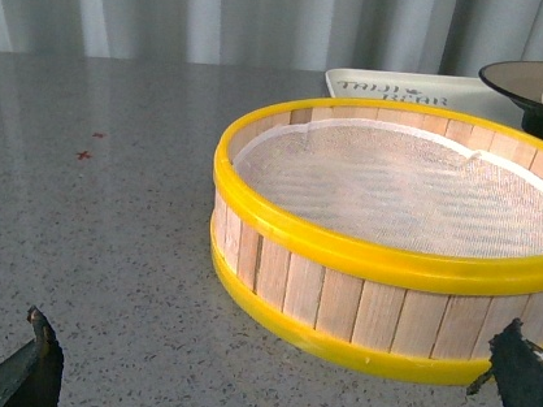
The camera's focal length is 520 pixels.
The camera sees the spot at x=44, y=108 at a depth of 53.7 centimeters.
Seen from the camera, the spot at x=411, y=51 lies further off than the spot at x=78, y=152 by about 30.3 centimeters.
The distance from the camera to the spot at x=140, y=382 is 22.2 centimeters.
In camera coordinates, the spot at x=386, y=284 has a depth of 21.8 centimeters.
In camera coordinates, the spot at x=298, y=50 has a depth of 74.7 centimeters.
Relative to the camera, the spot at x=225, y=267 sits at a depth of 28.3 centimeters.
Measured point to point, the spot at x=298, y=50 and the spot at x=78, y=152 are 40.6 centimeters apart.
The distance separating the spot at x=140, y=382 and the spot at x=225, y=267 is roughly 8.2 centimeters.
